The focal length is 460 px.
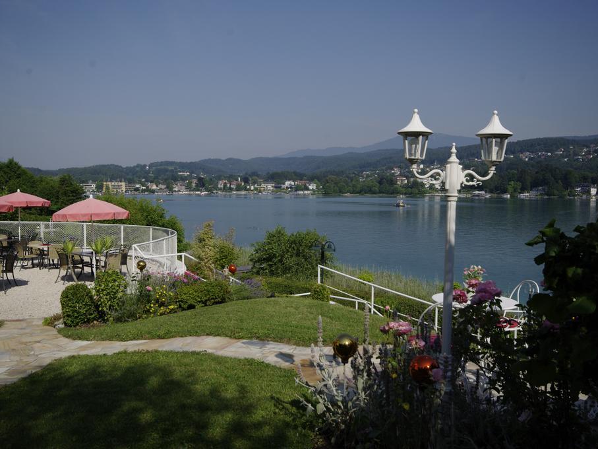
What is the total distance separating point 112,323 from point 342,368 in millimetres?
4828

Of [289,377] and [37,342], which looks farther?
[37,342]

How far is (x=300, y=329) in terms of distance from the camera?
7.36 m

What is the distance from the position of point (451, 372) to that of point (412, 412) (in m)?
0.47

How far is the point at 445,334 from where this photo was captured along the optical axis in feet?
12.7

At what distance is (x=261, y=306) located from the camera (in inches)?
350

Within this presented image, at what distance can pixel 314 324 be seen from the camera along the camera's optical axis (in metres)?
7.80

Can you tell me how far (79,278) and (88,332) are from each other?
6.17m

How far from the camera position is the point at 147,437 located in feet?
12.3

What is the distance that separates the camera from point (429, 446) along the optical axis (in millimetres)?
2801

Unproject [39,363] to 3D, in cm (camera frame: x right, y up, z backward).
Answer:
(-341, -182, -595)

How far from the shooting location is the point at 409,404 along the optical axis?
3.23 meters

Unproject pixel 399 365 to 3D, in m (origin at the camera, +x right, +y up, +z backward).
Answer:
(0.81, -1.13, -3.67)

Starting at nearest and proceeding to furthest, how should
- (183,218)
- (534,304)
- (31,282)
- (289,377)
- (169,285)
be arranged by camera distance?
(534,304)
(289,377)
(169,285)
(31,282)
(183,218)

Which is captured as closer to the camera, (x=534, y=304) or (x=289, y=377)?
(x=534, y=304)

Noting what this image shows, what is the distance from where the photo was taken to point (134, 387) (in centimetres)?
481

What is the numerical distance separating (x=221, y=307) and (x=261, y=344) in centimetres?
245

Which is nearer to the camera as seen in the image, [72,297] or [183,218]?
[72,297]

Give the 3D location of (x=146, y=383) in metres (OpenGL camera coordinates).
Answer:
(-1.66, -1.73, -4.93)

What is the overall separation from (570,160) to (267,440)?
7003cm

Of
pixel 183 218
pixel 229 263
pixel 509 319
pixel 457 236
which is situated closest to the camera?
pixel 509 319

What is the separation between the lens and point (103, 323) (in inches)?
327

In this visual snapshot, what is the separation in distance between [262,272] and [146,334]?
10.6 m
